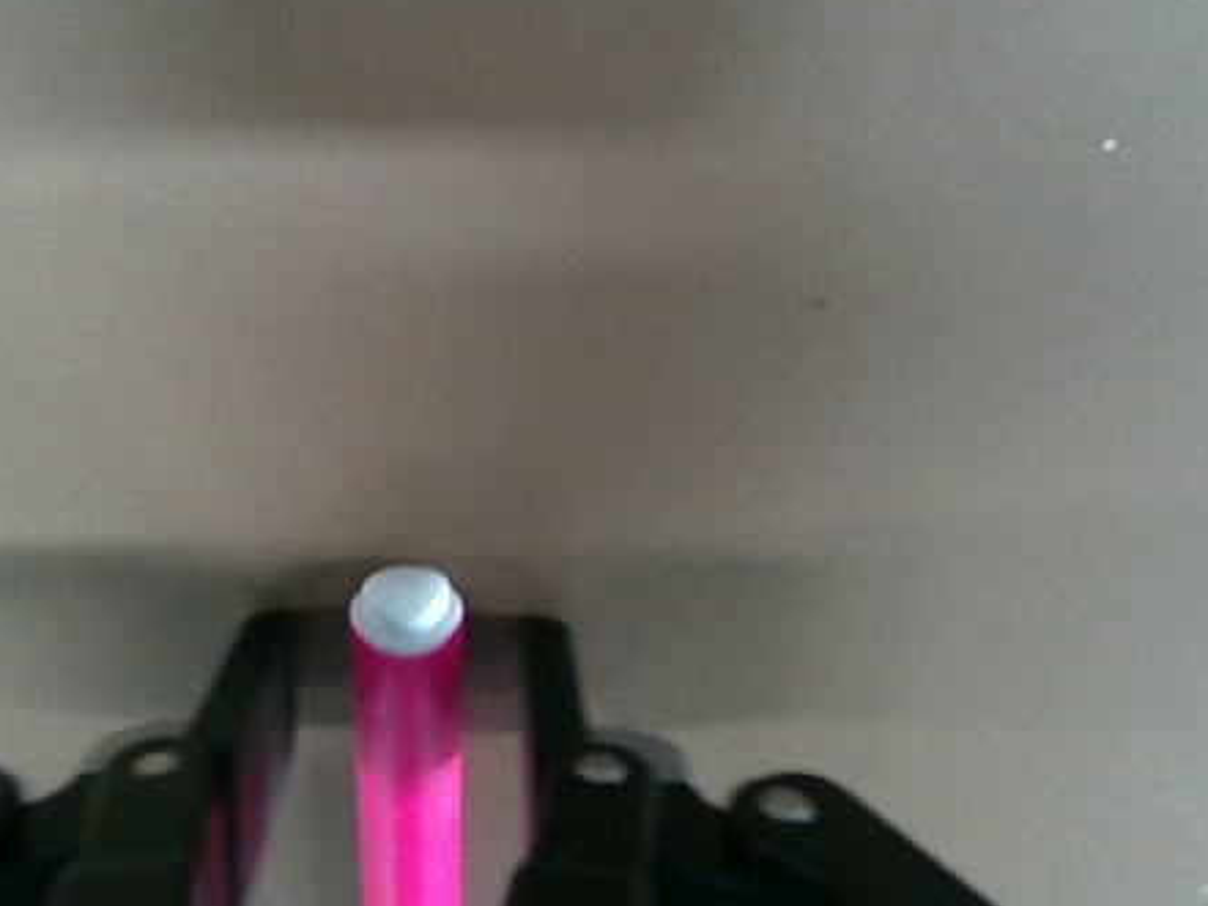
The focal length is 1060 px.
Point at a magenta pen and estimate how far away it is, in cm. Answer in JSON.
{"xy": [409, 628], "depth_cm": 14.1}
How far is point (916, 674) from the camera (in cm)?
15.8
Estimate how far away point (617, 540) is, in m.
0.149
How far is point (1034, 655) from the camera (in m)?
0.157
